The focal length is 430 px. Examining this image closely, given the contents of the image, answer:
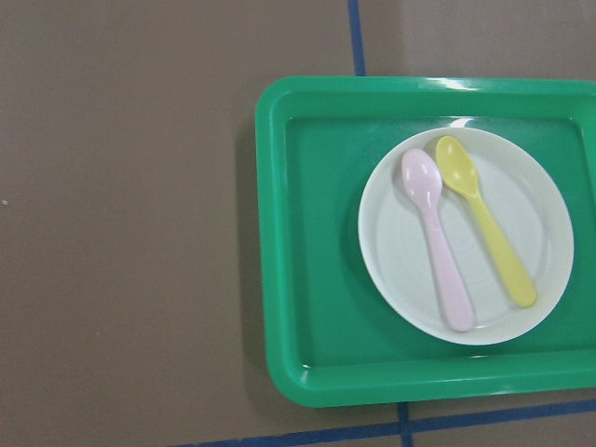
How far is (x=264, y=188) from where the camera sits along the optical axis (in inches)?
13.80

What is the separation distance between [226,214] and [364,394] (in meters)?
0.17

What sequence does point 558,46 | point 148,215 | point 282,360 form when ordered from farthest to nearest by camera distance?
1. point 558,46
2. point 148,215
3. point 282,360

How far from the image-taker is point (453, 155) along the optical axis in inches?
14.40

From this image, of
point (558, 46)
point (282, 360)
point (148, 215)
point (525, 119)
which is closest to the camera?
point (282, 360)

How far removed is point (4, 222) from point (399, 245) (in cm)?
31.0

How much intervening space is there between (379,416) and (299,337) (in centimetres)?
8.9

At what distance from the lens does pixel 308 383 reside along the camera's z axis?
1.036 ft

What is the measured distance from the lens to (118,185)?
34.6 cm

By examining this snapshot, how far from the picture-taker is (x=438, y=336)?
13.29 inches

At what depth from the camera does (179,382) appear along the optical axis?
0.33 meters

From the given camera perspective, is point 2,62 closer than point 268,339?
No

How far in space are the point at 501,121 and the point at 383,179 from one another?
5.12 inches

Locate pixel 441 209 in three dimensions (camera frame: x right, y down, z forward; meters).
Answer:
(0.122, -0.014, 0.366)

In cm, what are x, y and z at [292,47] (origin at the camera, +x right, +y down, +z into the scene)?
(-0.5, -15.9, 38.6)

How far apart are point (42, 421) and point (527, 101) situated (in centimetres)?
46.7

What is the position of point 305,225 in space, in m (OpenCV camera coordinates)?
(0.007, 0.000, 0.358)

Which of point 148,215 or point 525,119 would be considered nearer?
point 148,215

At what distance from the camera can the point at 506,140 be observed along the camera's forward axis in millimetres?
386

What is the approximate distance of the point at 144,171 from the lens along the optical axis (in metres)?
0.35

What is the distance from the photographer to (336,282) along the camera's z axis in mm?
353

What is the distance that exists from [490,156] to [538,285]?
114 mm

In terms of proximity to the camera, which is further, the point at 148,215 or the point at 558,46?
the point at 558,46
